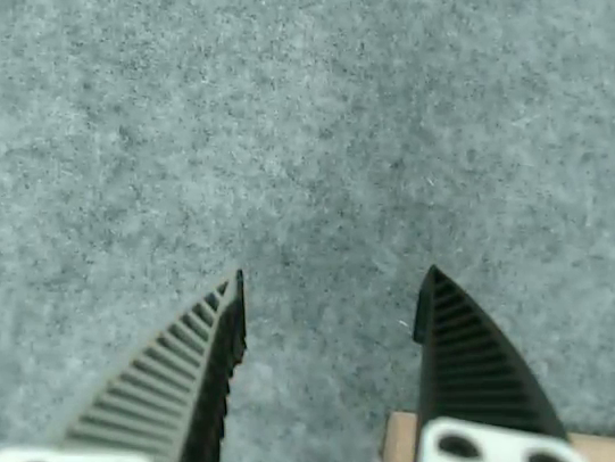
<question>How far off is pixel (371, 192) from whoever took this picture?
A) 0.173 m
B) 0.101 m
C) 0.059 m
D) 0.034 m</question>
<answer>A</answer>
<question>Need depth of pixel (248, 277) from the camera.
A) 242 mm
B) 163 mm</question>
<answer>B</answer>
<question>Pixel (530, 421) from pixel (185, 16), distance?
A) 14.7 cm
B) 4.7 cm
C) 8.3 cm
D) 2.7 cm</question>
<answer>A</answer>
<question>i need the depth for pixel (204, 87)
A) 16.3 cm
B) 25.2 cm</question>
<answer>A</answer>
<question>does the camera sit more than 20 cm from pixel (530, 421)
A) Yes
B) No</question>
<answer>B</answer>
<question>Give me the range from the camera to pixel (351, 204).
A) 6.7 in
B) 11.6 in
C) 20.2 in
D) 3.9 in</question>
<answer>A</answer>
